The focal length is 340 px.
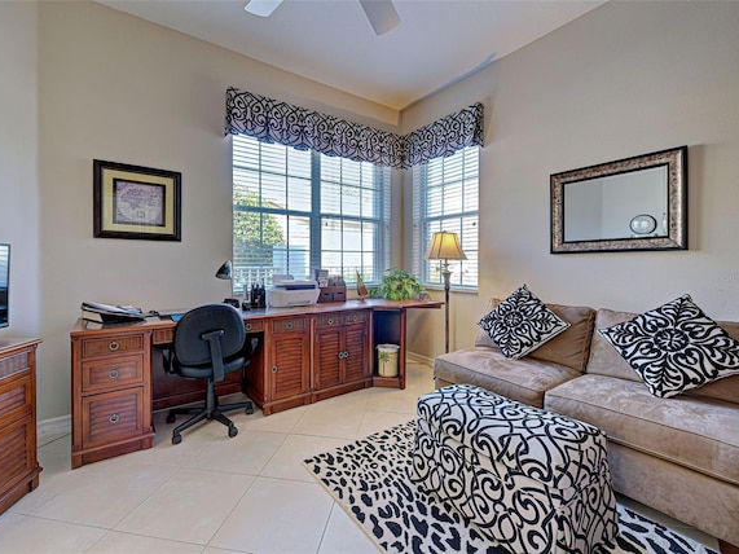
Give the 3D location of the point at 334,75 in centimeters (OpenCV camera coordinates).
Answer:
(-36, -198, 333)

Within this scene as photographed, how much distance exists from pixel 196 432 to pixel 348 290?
77.4 inches

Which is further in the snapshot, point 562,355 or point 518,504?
point 562,355

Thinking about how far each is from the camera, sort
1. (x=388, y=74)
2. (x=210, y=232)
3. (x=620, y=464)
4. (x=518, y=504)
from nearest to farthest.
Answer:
1. (x=518, y=504)
2. (x=620, y=464)
3. (x=210, y=232)
4. (x=388, y=74)

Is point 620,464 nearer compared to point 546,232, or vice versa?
point 620,464

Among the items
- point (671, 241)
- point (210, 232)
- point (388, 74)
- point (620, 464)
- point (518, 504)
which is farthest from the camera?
point (388, 74)

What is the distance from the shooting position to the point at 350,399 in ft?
9.53

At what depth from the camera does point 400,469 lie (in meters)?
1.92

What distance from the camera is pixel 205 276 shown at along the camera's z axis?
9.27 ft

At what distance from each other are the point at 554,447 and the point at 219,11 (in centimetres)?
334

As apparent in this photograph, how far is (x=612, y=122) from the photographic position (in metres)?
2.51

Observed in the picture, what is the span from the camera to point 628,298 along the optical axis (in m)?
2.47

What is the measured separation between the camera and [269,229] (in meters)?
3.24

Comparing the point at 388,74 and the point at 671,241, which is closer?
the point at 671,241

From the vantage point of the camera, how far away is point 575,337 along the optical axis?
8.02ft

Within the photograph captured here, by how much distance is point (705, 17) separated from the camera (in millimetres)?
2132

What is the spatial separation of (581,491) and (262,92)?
3.55 m

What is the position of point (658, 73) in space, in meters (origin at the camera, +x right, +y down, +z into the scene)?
(1.88, -1.34, 2.32)

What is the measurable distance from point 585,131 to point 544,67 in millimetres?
685

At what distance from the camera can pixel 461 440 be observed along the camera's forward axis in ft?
5.03

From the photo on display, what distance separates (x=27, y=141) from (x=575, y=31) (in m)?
3.95

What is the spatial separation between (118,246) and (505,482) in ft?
9.27

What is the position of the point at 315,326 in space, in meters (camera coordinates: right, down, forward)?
(-0.46, 0.41, 2.78)
